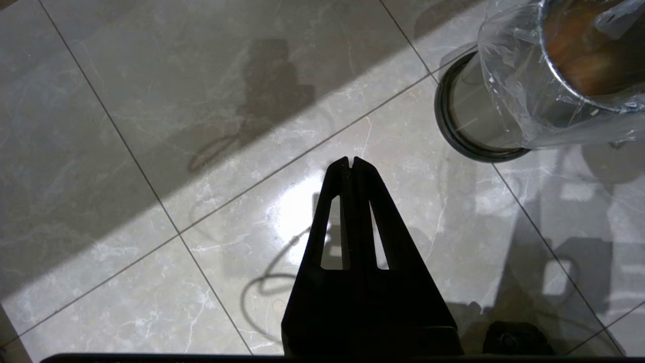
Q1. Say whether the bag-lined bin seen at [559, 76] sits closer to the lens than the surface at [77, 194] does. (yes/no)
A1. yes

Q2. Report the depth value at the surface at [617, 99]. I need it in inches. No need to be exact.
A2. 14 inches

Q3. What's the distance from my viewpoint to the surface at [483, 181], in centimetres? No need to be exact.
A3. 67 centimetres

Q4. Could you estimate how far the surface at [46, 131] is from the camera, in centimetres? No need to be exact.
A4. 68 centimetres

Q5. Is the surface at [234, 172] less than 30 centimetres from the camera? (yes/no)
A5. no

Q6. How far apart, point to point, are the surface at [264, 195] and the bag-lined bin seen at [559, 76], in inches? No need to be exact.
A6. 20 inches

